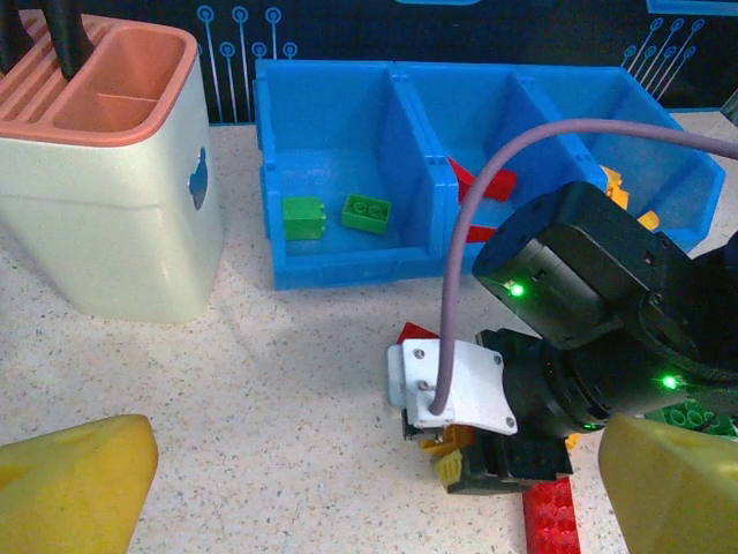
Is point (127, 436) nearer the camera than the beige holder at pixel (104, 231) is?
yes
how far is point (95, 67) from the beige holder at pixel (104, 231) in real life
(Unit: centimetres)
It comes to 10.3 cm.
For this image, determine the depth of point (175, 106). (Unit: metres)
0.272 m.
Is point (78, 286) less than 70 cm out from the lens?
yes
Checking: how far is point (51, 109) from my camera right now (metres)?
Roughly 0.250 m from the viewpoint.
